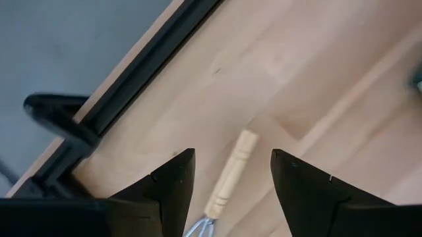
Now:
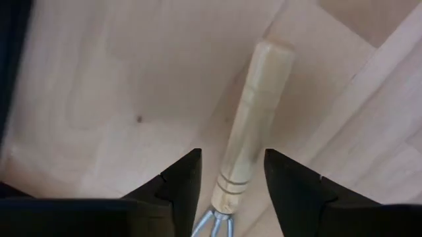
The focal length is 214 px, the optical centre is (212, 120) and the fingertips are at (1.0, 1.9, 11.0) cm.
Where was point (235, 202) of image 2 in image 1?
[219, 211]
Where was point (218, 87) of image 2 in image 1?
[219, 146]
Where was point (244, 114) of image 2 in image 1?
[231, 160]
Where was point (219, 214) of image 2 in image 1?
[207, 219]
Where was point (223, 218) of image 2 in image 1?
[209, 222]
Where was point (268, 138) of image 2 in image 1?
[242, 178]
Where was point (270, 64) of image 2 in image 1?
[246, 139]
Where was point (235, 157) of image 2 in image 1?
[223, 183]
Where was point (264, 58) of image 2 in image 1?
[243, 137]
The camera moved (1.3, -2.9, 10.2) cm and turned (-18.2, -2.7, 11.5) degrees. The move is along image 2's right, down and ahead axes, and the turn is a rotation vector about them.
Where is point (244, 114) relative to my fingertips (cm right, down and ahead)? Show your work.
Match in image 1: (231, 160)
Lens distortion: small
Corrected for the turn = (231, 160) rotated by (18.2, 2.7, -11.5) degrees = (242, 86)
Shift in y = 86 - 114 = -28 px
Pixels from centre = 86 - 120 = -34 px
Depth = (focal length × move down - pixels from centre × move ahead) / shift = (214 × (-2.9) - (-34) × 10.2) / (-28) = (-620.6 - (-346.8)) / (-28) = -273.8 / (-28) = 9.8 cm
Right of the camera = (x - centre x) × depth / focal length = (244 - 212) × 9.8 / 214 = 1.5 cm
Down from the camera = (y - centre y) × depth / focal length = (114 - 120) × 9.8 / 214 = -0.3 cm
Offset = (right, down, depth) - fingertips = (1.5, -0.3, 9.8) - (1.0, 1.9, 11.0) = (0.5, -2.2, -1.2) cm
Between the fingers? no
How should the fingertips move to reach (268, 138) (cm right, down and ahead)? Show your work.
Match in image 1: (242, 178)
Lens distortion: small
Corrected for the turn = (242, 178) rotated by (18.2, 2.7, -11.5) degrees = (255, 101)
Shift in y = 101 - 138 = -37 px
Pixels from centre = 101 - 120 = -19 px
Depth = (focal length × move down - pixels from centre × move ahead) / shift = (214 × (-2.9) - (-19) × 10.2) / (-37) = (-620.6 - (-193.8)) / (-37) = -426.8 / (-37) = 11.5 cm
Right of the camera = (x - centre x) × depth / focal length = (268 - 212) × 11.5 / 214 = 3.0 cm
Down from the camera = (y - centre y) × depth / focal length = (138 - 120) × 11.5 / 214 = 1.0 cm
Offset = (right, down, depth) - fingertips = (3.0, 1.0, 11.5) - (1.0, 1.9, 11.0) = (2.0, -0.9, 0.5) cm
Between the fingers? maybe
